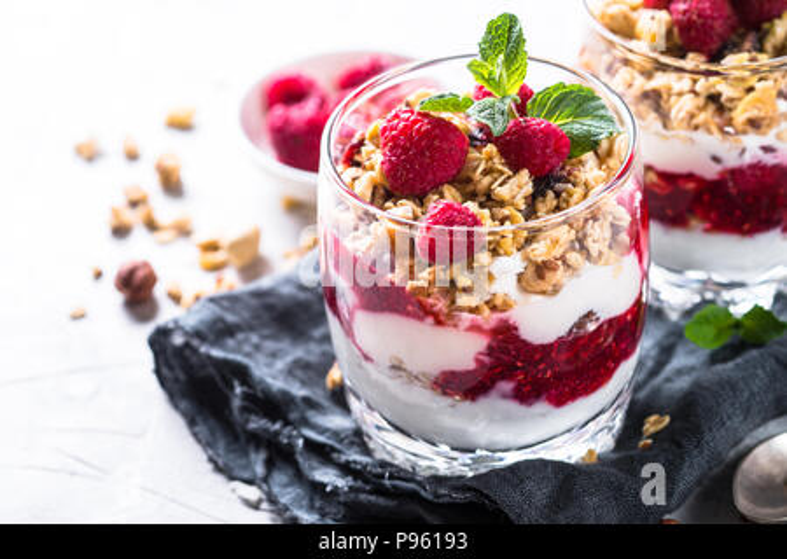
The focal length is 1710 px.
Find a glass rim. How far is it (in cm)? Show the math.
Position in the image: (525, 226)
Edge pixels: (322, 142), (633, 152)
Size in the image = √((633 − 322)² + (152 − 142)²) = 311 px
Physical size ≈ 7.9 cm
Distance = focal length × physical size ÷ size in the image = 1710 × 7.9 ÷ 311 = 43.4 cm
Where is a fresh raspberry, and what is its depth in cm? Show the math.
Position in the image: (420, 151)
Edge pixels: (382, 144), (466, 158)
Size in the image = √((466 − 382)² + (158 − 144)²) = 85 px
Physical size ≈ 2.1 cm
Distance = focal length × physical size ÷ size in the image = 1710 × 2.1 ÷ 85 = 42.2 cm
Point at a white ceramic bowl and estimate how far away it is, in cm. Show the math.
Position in the image: (259, 112)
Edge pixels: (261, 166), (334, 53)
Size in the image = √((334 − 261)² + (166 − 53)²) = 135 px
Physical size ≈ 4.8 cm
Distance = focal length × physical size ÷ size in the image = 1710 × 4.8 ÷ 135 = 60.8 cm
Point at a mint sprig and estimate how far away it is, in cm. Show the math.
Position in the image: (508, 84)
Edge pixels: (467, 65), (616, 133)
Size in the image = √((616 − 467)² + (133 − 65)²) = 164 px
Physical size ≈ 4.2 cm
Distance = focal length × physical size ÷ size in the image = 1710 × 4.2 ÷ 164 = 43.8 cm
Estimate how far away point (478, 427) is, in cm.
45.7
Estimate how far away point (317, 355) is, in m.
0.53
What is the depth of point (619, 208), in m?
0.43
